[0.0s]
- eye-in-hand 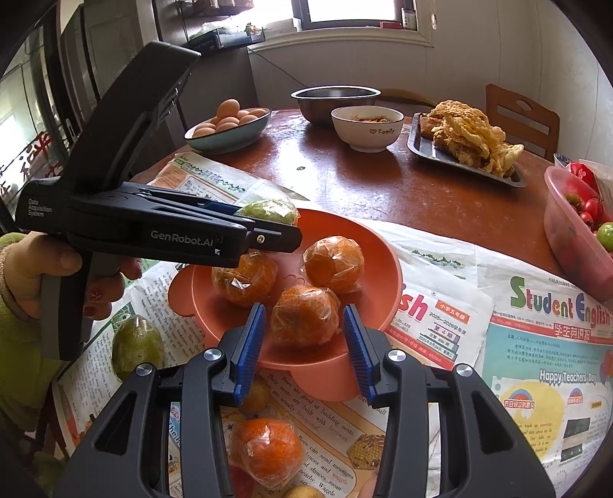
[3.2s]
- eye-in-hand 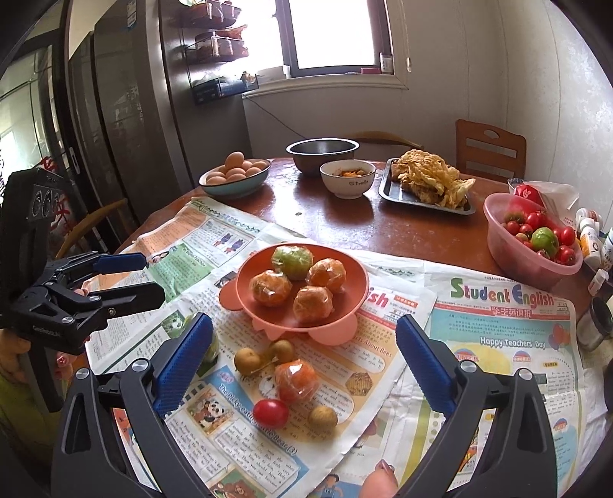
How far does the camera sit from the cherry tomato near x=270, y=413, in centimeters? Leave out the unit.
15.7
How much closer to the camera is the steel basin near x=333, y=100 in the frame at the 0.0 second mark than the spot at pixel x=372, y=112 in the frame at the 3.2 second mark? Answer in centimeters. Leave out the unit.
69.4
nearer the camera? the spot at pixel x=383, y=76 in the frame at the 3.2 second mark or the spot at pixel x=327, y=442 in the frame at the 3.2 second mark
spot at pixel x=327, y=442 in the frame at the 3.2 second mark
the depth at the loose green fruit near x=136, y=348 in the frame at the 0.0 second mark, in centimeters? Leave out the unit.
11.6
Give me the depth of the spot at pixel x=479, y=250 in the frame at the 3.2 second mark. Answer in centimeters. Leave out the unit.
30.6
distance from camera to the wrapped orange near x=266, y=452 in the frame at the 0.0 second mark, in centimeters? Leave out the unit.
7.7
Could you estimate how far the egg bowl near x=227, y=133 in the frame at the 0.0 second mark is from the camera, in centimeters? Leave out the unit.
35.8
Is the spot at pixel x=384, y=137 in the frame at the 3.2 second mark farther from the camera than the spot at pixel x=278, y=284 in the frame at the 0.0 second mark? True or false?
True.
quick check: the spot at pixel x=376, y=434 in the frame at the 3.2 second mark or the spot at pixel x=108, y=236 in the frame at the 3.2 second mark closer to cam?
spot at pixel x=376, y=434 in the frame at the 3.2 second mark
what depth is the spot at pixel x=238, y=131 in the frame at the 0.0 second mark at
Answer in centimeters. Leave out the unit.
36.6
